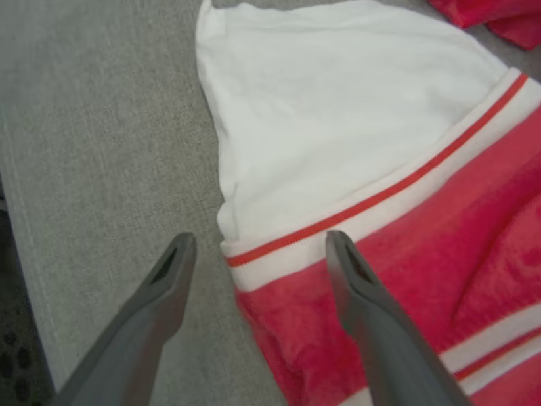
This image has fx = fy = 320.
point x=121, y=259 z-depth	12.7 cm
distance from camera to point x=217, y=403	12.1 cm
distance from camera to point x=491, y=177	12.9 cm
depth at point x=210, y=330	12.4 cm
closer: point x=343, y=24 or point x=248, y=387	Point x=248, y=387
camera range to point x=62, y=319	12.5 cm
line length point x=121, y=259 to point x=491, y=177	14.9 cm
